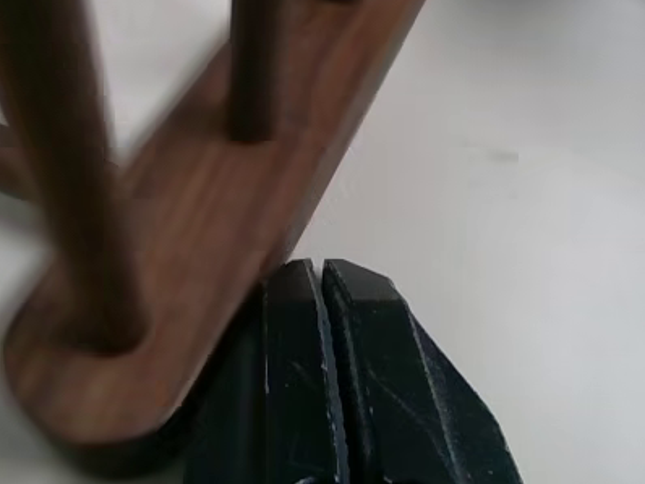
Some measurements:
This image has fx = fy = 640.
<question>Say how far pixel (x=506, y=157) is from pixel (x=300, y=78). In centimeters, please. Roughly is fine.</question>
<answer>5</answer>
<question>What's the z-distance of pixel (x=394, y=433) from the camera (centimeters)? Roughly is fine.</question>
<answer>6</answer>
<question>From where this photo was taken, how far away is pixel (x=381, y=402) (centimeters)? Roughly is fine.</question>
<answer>7</answer>
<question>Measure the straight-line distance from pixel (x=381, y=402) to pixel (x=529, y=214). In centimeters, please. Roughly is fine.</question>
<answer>7</answer>
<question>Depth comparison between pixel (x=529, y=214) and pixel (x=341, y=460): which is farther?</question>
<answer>pixel (x=529, y=214)</answer>
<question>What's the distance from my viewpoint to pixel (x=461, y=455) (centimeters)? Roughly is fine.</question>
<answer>6</answer>
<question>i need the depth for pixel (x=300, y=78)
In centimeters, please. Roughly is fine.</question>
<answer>11</answer>
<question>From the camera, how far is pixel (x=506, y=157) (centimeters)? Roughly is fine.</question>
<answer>13</answer>
